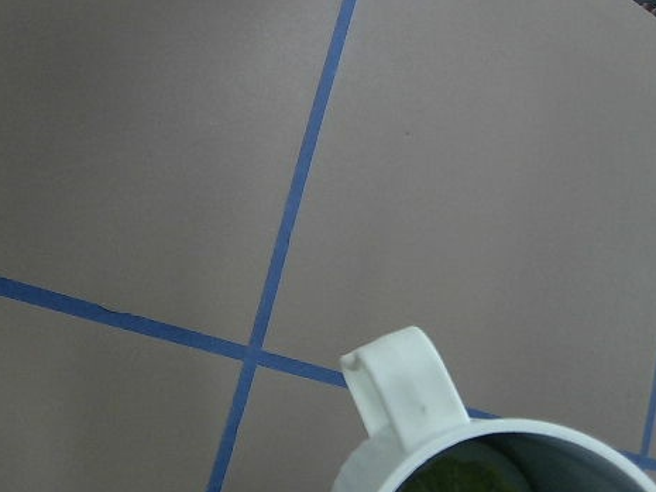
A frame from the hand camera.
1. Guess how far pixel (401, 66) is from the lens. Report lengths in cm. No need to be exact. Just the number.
49
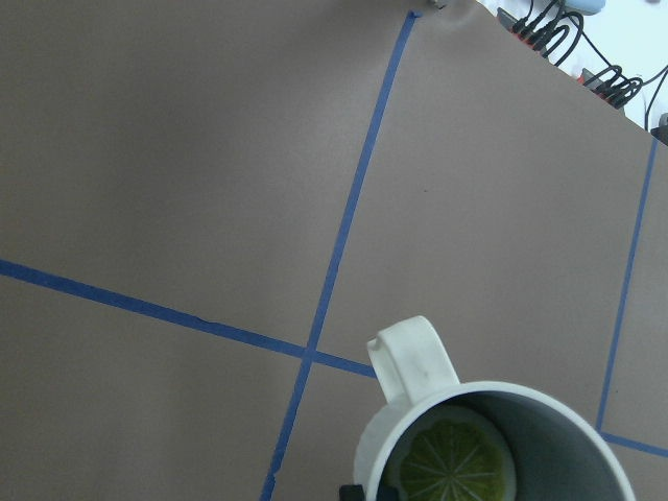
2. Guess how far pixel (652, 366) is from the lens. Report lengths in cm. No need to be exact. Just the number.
63
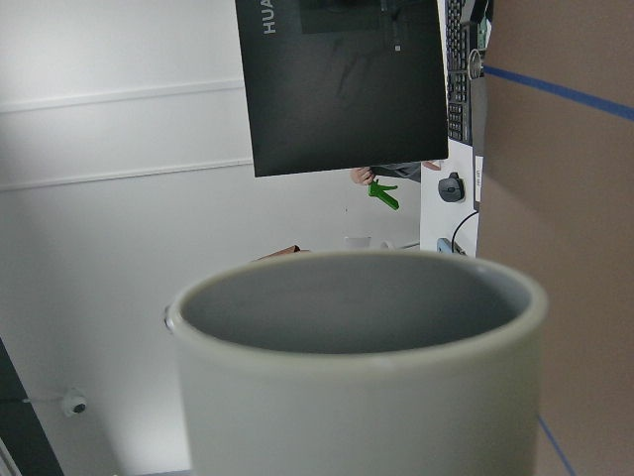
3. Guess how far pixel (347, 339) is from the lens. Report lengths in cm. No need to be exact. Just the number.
15
